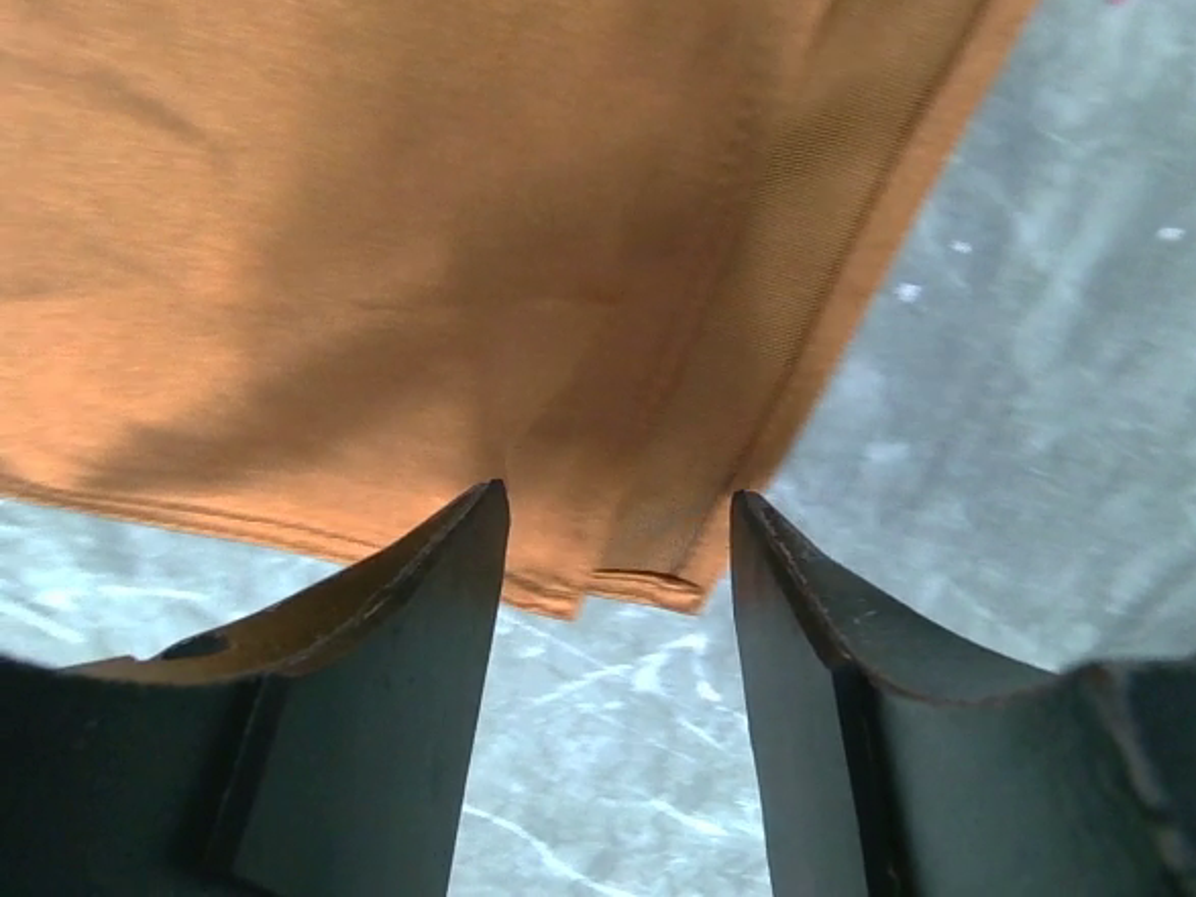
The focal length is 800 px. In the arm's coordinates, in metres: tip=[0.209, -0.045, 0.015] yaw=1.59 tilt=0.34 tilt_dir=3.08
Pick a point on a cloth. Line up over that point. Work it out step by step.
Cloth: at (396, 213)
Spot straight below the gripper: (618, 476)
Error right in the image ≈ -0.035 m
Error up in the image ≈ 0.054 m
Image right, in the arm's axes = (cos(yaw), sin(yaw)) = (cos(1.59), sin(1.59)) = (-0.019, 1.000)
Image up, in the arm's axes = (-sin(yaw), cos(yaw)) = (-1.000, -0.019)
Move = error right × image right + error up × image up = -0.035 × (-0.019, 1.000) + 0.054 × (-1.000, -0.019) = (-0.053, -0.036) m
Goal = tip + move = (0.209, -0.045) + (-0.053, -0.036) = (0.156, -0.081) m
Distance to move = √((-0.053)² + (-0.036)²) = 0.064 m
Lined up before moving (within 0.02 m)? 0.064 ≥ 0.02, so no
